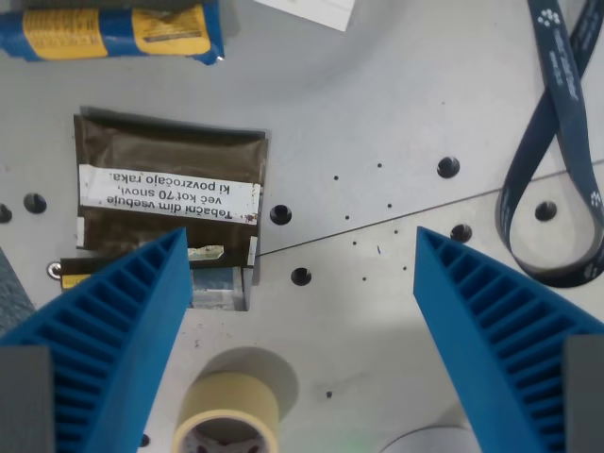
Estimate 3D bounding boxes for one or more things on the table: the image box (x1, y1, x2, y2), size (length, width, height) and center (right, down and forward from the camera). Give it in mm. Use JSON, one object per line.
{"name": "brown tobacco pouch", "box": [75, 114, 268, 267], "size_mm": [144, 109, 15], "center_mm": [-105, -26, 455]}

